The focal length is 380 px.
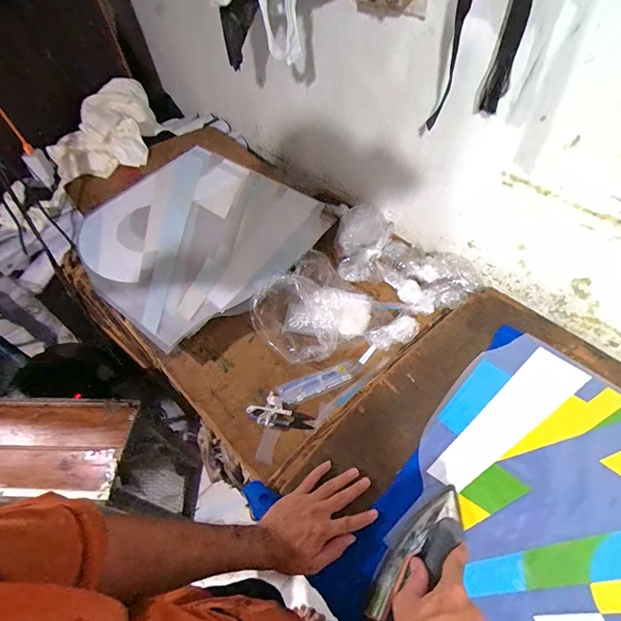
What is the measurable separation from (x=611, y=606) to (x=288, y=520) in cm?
42.0

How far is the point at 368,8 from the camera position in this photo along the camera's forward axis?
0.62 m

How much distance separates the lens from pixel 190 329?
0.73 metres

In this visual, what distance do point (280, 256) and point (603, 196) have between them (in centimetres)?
56.7

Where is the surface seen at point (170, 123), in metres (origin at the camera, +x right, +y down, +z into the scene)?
(-0.464, -0.619, 1.263)

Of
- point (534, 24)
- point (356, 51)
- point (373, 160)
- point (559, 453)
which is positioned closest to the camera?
point (534, 24)

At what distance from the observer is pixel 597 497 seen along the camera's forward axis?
0.55 metres

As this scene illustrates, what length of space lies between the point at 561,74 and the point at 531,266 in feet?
1.07

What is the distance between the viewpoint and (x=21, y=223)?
3.078 ft

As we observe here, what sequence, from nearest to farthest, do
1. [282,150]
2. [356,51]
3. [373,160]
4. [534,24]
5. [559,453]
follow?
[534,24] → [559,453] → [356,51] → [373,160] → [282,150]

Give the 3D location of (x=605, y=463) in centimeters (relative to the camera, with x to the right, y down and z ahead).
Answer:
(45.2, 23.4, 58.3)

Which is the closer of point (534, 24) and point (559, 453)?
point (534, 24)

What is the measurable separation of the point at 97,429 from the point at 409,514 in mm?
744

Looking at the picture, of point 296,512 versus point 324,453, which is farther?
point 324,453

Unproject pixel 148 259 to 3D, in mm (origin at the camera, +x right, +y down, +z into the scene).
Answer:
(-351, -109, 824)

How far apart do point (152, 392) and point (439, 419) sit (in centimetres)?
133.7

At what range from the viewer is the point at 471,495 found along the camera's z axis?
564mm

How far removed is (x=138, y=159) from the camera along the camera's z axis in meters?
1.03

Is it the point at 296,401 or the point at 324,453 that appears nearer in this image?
the point at 324,453

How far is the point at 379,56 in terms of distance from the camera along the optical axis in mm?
700

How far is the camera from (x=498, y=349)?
701 millimetres

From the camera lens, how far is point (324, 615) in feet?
3.69

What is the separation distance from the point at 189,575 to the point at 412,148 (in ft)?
2.57
